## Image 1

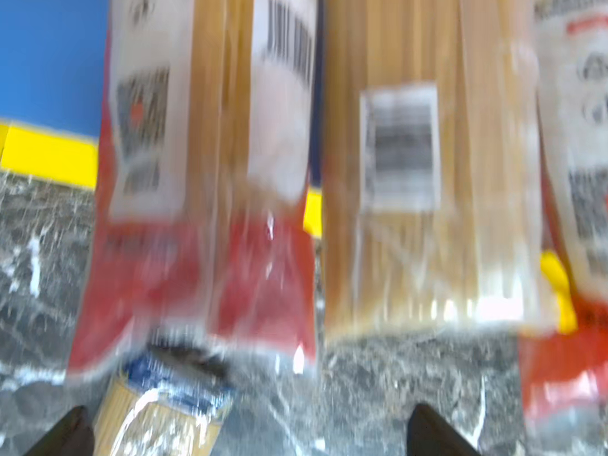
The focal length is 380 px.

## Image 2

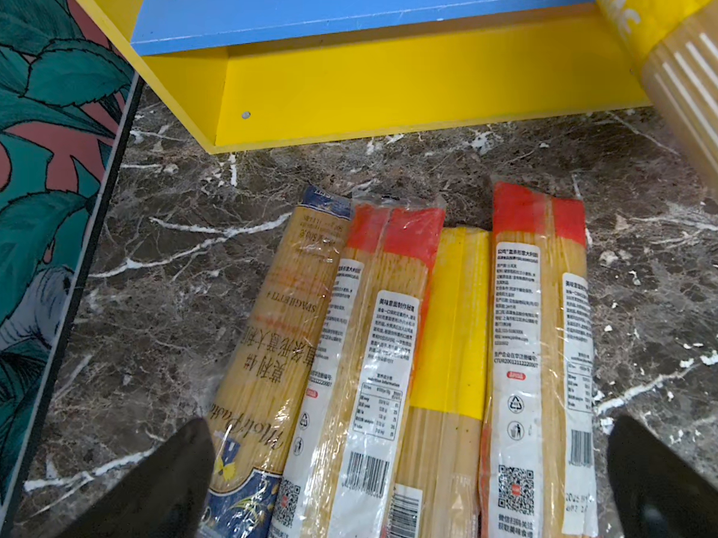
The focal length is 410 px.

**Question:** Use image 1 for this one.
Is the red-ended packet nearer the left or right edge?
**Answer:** Left.

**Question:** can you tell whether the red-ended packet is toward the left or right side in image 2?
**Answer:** Right.

